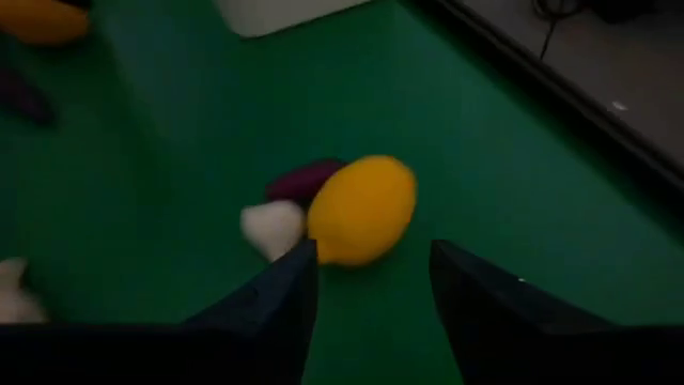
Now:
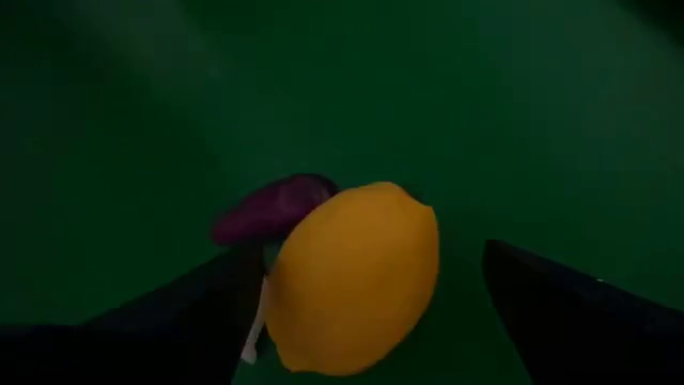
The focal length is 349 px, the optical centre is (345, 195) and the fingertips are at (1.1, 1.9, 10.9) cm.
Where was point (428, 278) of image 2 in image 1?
[407, 212]
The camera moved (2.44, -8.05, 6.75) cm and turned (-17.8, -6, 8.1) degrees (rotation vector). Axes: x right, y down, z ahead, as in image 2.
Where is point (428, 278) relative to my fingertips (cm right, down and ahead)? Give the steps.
In image 1: (407, 212)
Lens distortion: small
With the camera's turn undone = (407, 212) rotated by (17.8, 6, -8.1) degrees = (443, 88)
Parallax in y = 88 - 278 = -190 px
Pixels from centre = 88 - 195 = -107 px
Depth = (focal length · move down - pixels from centre · move ahead) / parallax = (349 · (-8.05) - (-107) · 6.75) / (-190) = (-2809.45 - (-722.25)) / (-190) = -2087.2 / (-190) = 11.0 cm
Right of the camera = (x - centre x) · depth / focal length = (428 - 345) · 11.0 / 349 = 2.6 cm
Down from the camera = (y - centre y) · depth / focal length = (278 - 195) · 11.0 / 349 = 2.6 cm
From the fingertips = (right, down, depth) - fingertips = (2.6, 2.6, 11.0) - (1.1, 1.9, 10.9) = (1.5, 0.7, 0.1) cm
Between the fingers? yes
